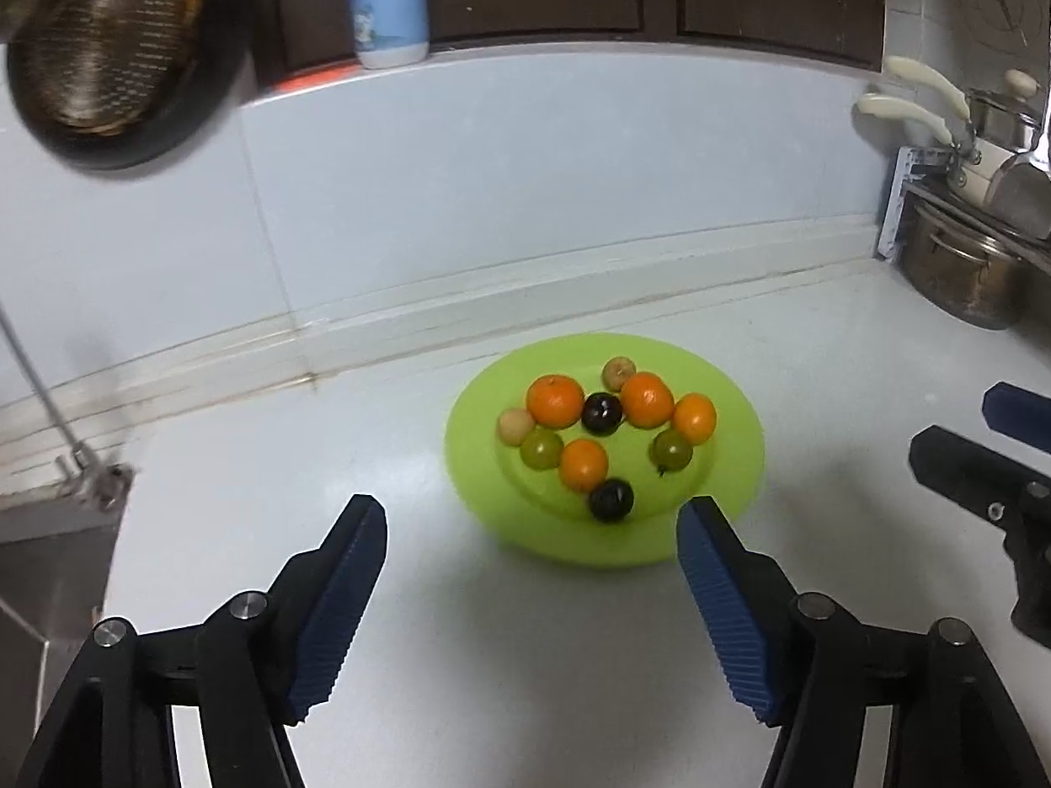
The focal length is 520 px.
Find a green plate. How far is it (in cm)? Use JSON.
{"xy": [520, 503], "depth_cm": 31.0}
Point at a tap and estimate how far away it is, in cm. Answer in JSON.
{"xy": [95, 481], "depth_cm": 32.0}
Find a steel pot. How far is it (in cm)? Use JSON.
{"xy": [956, 263], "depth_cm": 44.1}
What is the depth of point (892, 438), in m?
0.34
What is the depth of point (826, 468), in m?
0.33
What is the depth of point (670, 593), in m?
0.27
